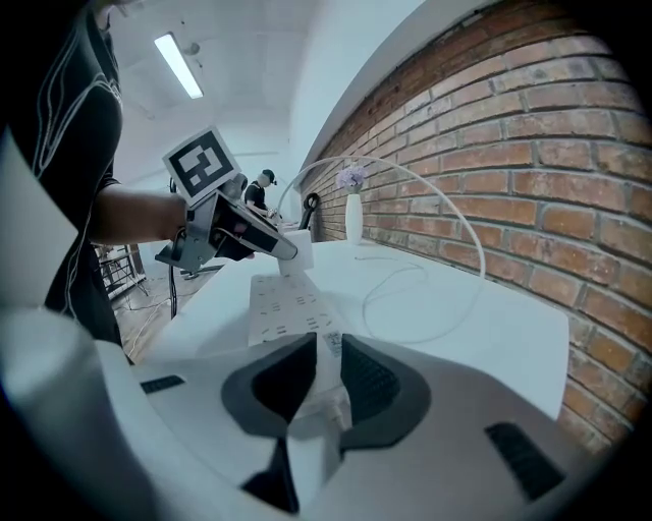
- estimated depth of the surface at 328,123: 726 mm
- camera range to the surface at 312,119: 932 mm
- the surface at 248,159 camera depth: 2332 mm
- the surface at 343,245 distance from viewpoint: 646 mm
